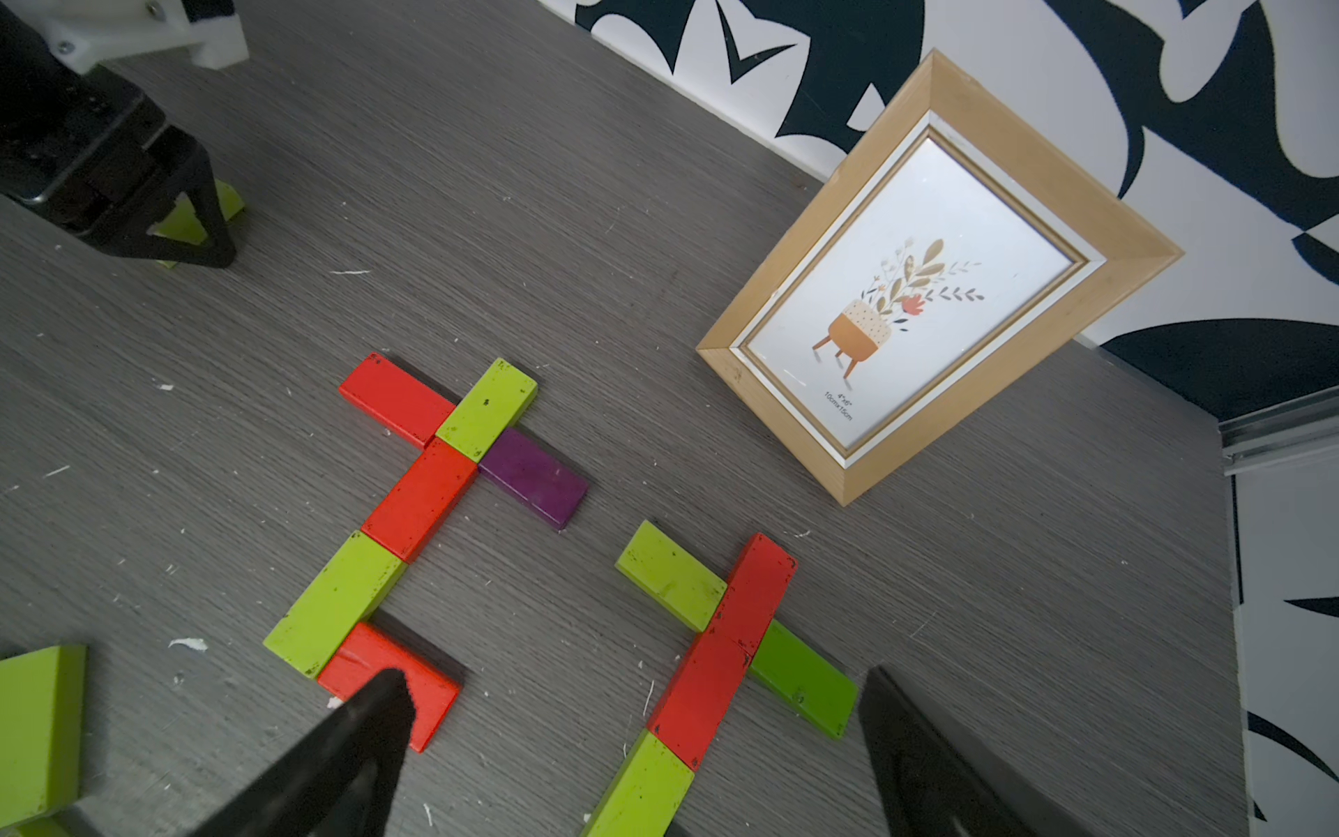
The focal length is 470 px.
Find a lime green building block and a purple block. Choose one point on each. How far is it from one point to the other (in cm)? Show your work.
Lime green building block: pixel (504, 390), depth: about 28.4 cm
Purple block: pixel (518, 466), depth: about 27.0 cm
Offset across the image: about 4.3 cm
Depth offset = 28.4 - 27.0 = 1.4 cm
Straight-line distance = sqrt(offset across the image^2 + depth offset^2) = sqrt(4.3^2 + 1.4^2) = 4.5 cm
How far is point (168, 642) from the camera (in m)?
0.225
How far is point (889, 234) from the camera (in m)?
0.259
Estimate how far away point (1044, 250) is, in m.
0.228
